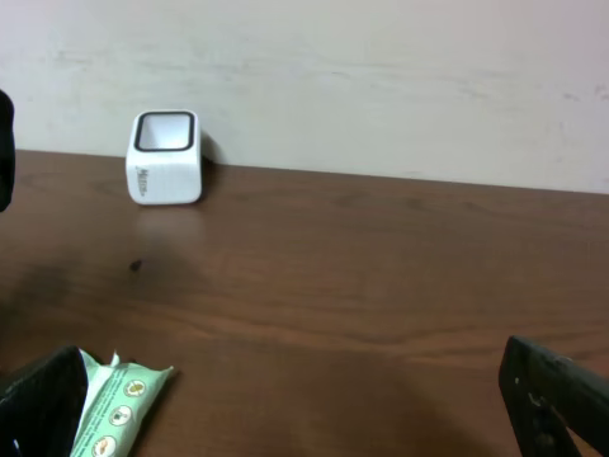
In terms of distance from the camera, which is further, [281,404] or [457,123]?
[457,123]

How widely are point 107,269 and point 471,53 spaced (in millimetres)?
496

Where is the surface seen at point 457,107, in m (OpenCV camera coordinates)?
(0.204, -0.162, 0.558)

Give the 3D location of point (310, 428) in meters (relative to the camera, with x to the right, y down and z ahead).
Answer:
(0.003, 0.128, 0.264)

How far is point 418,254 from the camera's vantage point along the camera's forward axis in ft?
1.46

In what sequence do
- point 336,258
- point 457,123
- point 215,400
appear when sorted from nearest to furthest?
point 215,400 → point 336,258 → point 457,123

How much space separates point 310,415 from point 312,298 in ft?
0.38

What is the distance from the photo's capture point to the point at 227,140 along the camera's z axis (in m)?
0.61

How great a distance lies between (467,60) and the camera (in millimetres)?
529

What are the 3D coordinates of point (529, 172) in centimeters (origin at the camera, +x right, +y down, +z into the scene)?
(31.7, -8.0, 59.3)

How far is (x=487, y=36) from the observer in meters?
0.51

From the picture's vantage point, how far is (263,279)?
39.2cm

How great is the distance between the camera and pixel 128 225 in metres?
0.46

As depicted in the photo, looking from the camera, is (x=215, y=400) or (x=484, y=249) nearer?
(x=215, y=400)

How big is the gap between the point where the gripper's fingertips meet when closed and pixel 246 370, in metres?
0.22

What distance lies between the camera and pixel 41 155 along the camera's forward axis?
62.6 cm

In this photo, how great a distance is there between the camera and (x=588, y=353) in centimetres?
33.4

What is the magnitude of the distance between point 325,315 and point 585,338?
0.705 feet

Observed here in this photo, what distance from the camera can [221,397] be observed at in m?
0.28

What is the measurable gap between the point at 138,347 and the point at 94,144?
441mm

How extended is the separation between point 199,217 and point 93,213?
5.04 inches

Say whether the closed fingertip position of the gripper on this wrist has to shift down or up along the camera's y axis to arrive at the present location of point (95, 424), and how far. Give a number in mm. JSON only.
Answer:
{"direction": "down", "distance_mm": 78}

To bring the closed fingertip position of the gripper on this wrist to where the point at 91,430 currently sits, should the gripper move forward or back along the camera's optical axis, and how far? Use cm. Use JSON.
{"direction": "forward", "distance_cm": 13.1}

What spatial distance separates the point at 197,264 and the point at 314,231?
0.452 feet

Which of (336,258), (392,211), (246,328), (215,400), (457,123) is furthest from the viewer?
(457,123)

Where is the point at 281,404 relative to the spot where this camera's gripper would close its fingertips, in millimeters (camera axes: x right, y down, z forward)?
(-11, 84, 183)

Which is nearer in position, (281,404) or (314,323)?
(281,404)
